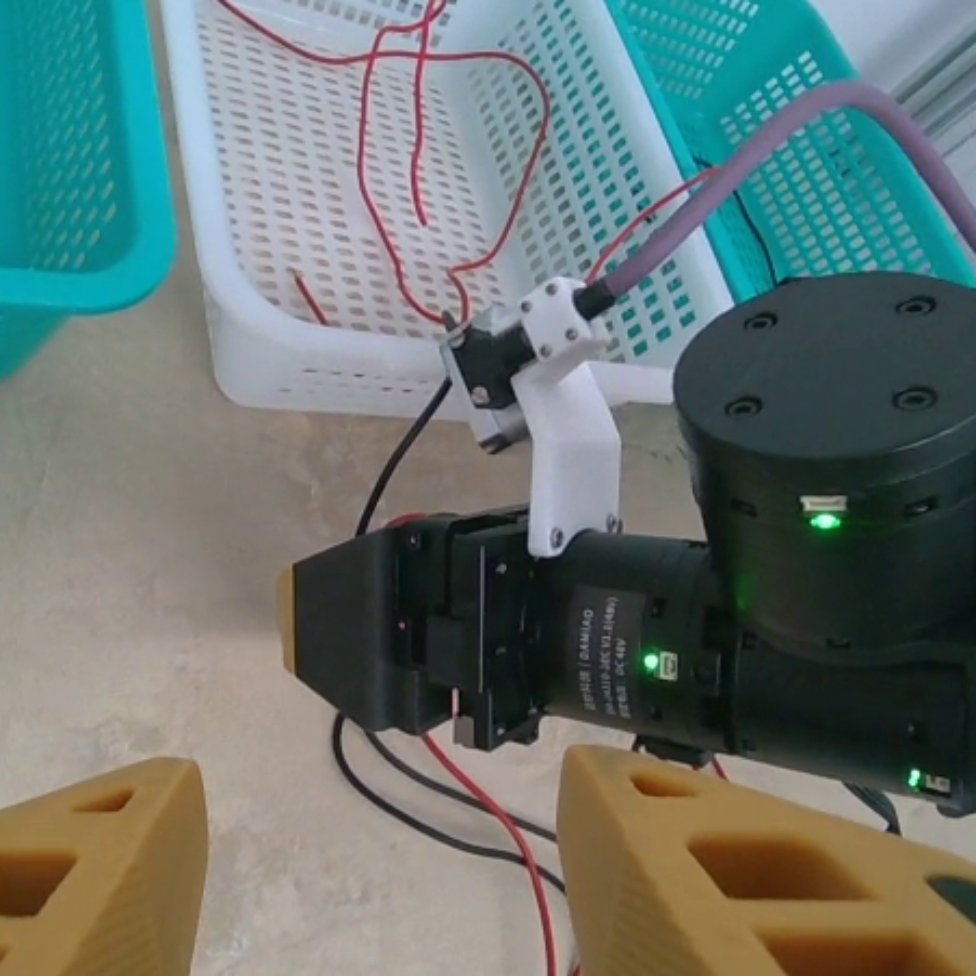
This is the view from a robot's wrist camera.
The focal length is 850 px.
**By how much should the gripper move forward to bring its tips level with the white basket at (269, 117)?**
43.8 cm

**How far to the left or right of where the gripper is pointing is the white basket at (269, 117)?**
left: 5.9 cm

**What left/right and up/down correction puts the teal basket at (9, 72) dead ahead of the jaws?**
left: 17.5 cm / up: 7.1 cm

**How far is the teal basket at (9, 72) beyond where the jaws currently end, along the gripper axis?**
37.5 cm

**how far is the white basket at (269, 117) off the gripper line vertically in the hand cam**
up: 4.7 cm

